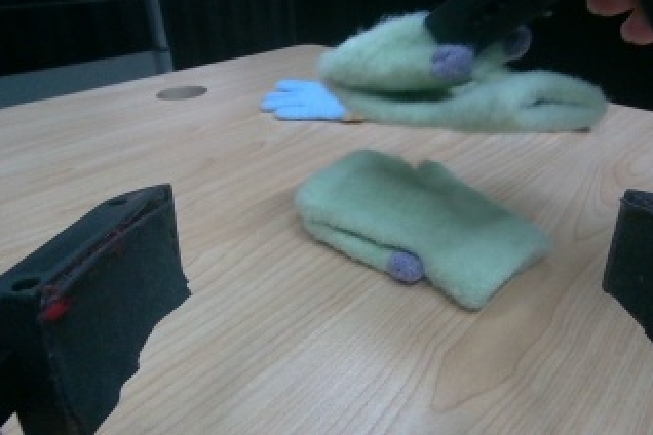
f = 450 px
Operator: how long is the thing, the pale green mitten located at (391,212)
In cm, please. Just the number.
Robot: 10.7
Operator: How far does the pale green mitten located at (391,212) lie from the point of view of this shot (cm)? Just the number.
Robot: 21.2
